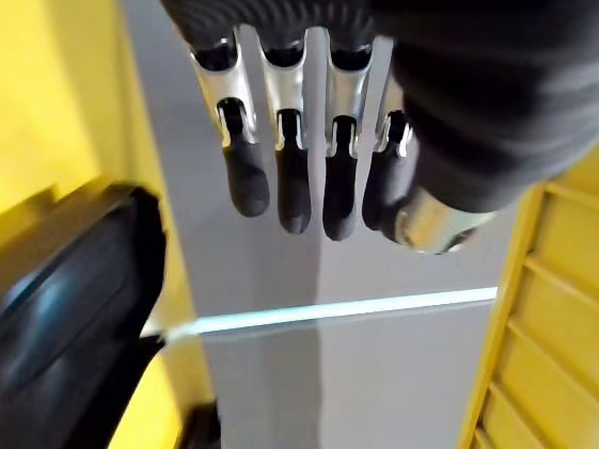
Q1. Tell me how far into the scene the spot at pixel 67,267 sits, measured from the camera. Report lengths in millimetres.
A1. 72mm

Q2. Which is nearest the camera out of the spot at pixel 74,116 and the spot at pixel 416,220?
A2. The spot at pixel 416,220

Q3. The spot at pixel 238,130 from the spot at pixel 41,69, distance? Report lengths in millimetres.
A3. 66mm

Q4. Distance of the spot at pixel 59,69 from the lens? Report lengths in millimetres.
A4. 127mm

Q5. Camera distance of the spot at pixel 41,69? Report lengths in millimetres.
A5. 117mm

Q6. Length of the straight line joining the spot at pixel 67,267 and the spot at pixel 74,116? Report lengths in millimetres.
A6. 88mm

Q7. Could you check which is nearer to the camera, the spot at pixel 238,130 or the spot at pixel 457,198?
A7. The spot at pixel 457,198

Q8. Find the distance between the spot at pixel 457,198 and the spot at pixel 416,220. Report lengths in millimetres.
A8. 17mm

